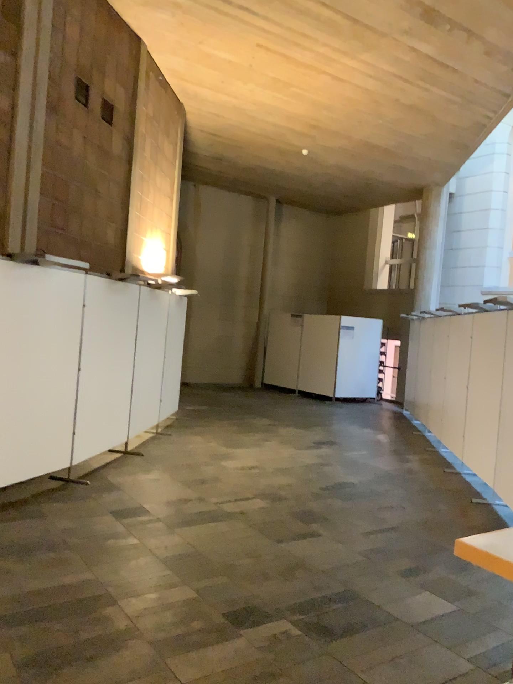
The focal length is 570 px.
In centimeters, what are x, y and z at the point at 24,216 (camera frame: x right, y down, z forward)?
(-198, -101, 486)

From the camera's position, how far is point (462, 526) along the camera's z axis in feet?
15.3

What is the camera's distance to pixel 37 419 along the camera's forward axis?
15.7 ft

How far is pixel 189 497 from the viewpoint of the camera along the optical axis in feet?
15.9

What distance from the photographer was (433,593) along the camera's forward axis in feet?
11.4

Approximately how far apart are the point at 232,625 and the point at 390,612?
92 cm

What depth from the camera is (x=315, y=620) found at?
3082mm

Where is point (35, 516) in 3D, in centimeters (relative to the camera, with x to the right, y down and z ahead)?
(-162, 133, 417)

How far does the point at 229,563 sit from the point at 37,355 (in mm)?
2392

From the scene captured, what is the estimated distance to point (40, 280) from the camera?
15.7ft

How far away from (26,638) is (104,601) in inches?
18.4

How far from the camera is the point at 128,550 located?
3.72 m

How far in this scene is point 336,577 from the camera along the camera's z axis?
11.8ft

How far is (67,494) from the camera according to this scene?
184 inches

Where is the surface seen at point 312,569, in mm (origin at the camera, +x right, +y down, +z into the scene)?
(370, 1522, 3684)
